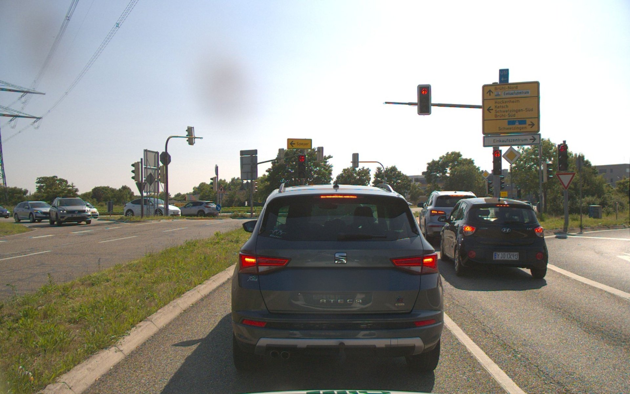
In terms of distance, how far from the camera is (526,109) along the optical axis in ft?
79.2

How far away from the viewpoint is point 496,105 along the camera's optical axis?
2458 cm

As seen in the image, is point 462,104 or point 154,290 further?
point 462,104

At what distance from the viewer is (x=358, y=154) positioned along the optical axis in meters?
51.4

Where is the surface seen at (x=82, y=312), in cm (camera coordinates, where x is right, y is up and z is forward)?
(-267, -127, 595)

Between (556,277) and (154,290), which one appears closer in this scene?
(154,290)

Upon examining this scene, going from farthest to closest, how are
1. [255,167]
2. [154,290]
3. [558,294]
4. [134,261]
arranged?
[255,167]
[134,261]
[558,294]
[154,290]

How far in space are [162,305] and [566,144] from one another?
224 feet

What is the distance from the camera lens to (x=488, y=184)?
160 ft

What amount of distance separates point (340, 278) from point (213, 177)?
139ft

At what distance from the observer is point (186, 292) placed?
7.74 m

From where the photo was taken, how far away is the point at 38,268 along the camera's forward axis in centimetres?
1092

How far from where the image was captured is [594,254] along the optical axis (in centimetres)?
1415

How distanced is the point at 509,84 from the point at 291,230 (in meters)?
23.0

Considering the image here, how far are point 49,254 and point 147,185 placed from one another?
21.1 metres

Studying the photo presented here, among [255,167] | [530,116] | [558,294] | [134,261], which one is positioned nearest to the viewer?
[558,294]

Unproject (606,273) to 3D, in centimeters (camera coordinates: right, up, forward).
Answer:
(587, -155, 1083)

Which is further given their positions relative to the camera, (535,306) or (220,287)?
(220,287)

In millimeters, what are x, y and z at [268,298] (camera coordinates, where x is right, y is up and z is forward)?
(-393, -761, 4021)

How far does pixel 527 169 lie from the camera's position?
64.9 meters

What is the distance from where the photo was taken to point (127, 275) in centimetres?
898

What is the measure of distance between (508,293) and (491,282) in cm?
130

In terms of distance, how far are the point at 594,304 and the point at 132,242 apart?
1390 centimetres
